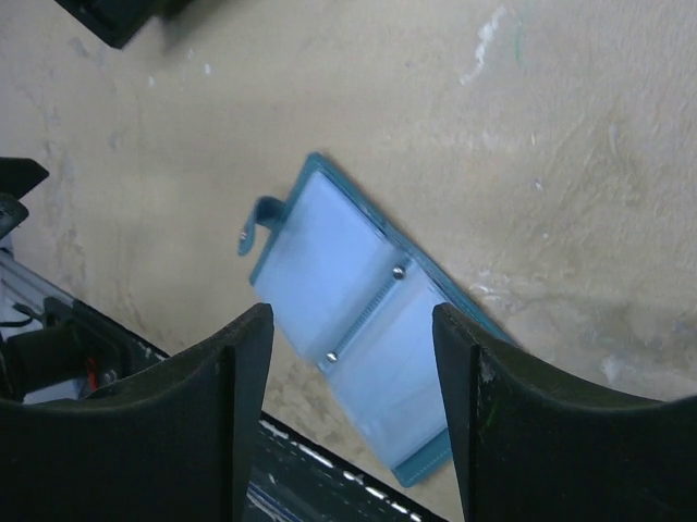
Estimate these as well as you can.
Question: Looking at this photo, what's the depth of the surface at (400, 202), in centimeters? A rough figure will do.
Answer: 21

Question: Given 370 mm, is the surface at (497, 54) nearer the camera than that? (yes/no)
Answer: Yes

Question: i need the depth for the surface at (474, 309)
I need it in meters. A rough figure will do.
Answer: 0.19

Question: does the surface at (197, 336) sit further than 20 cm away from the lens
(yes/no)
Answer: Yes

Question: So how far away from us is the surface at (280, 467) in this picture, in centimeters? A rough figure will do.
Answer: 30

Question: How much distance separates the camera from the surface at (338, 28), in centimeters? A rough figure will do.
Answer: 21

